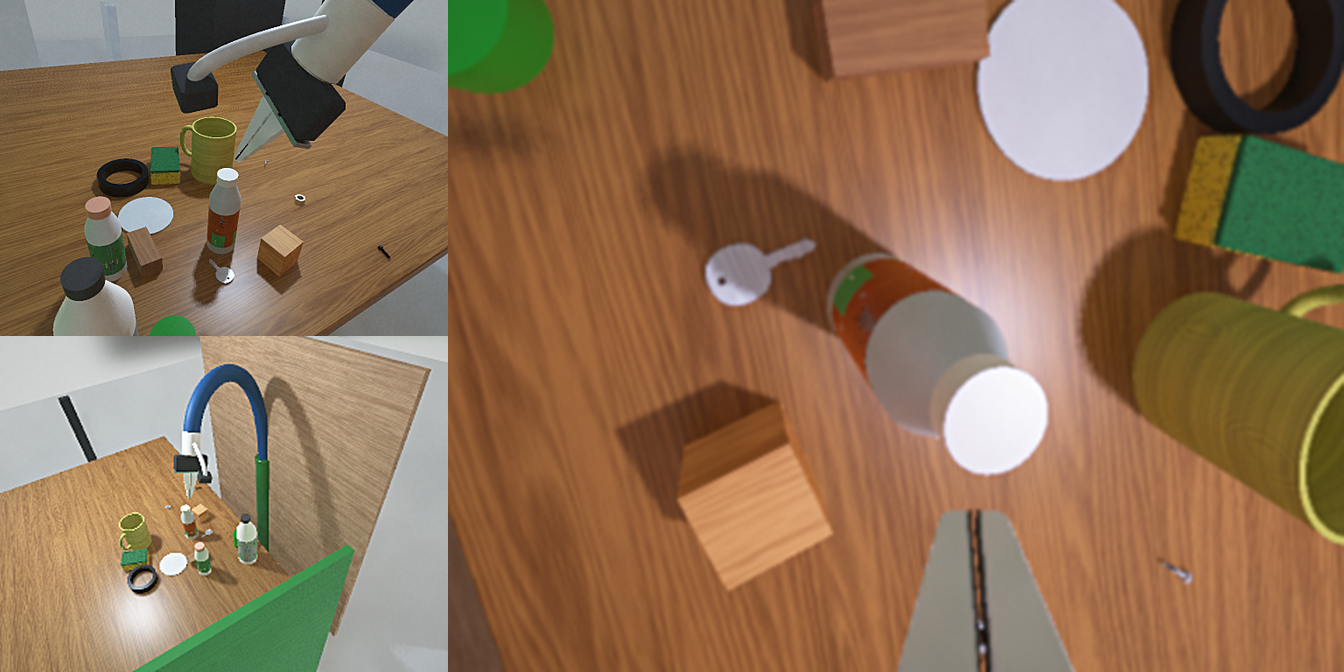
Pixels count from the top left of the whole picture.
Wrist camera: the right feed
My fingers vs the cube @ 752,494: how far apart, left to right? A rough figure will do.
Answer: left by 0.08 metres
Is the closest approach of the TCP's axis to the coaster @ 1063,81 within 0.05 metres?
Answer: nope
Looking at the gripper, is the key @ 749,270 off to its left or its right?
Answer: left
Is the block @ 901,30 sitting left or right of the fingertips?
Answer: left
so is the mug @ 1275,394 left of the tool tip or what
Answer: nope
